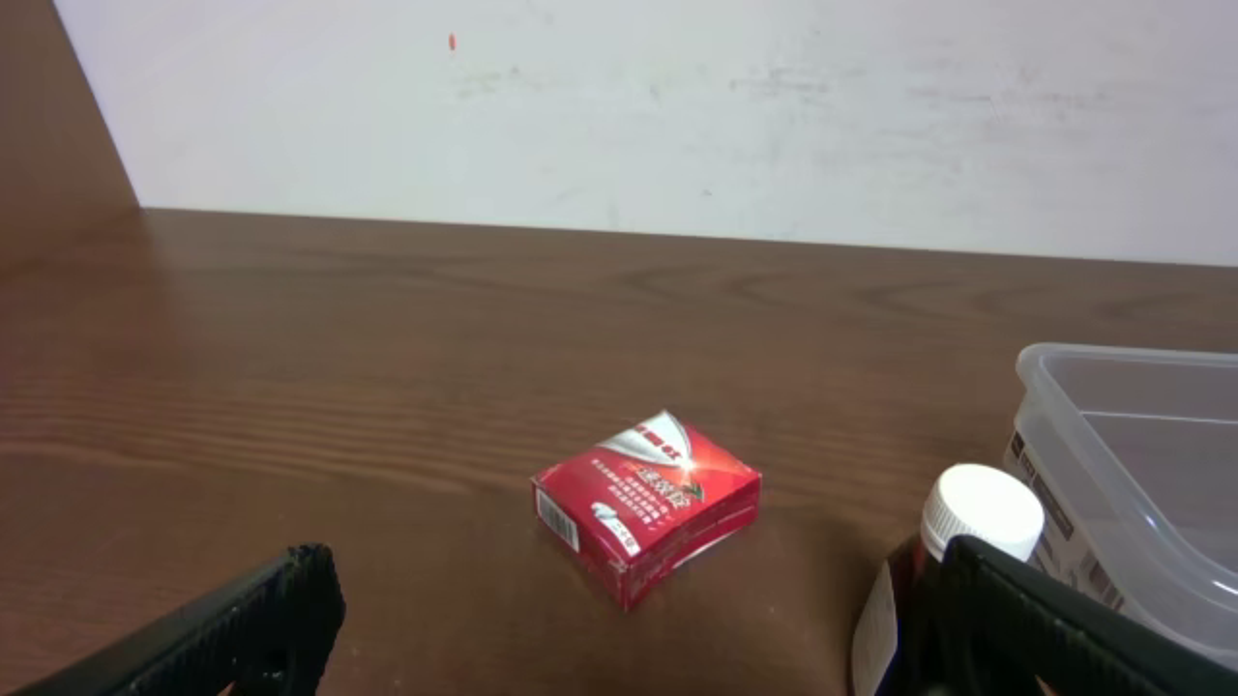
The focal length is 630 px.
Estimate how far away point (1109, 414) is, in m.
0.30
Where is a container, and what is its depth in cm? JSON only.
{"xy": [1132, 567], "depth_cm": 21.7}
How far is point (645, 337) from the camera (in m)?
0.47
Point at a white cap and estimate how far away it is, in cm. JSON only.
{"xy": [981, 505], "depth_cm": 18.3}
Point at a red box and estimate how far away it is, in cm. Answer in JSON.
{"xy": [643, 501], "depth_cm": 27.9}
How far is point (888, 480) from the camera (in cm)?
34.5
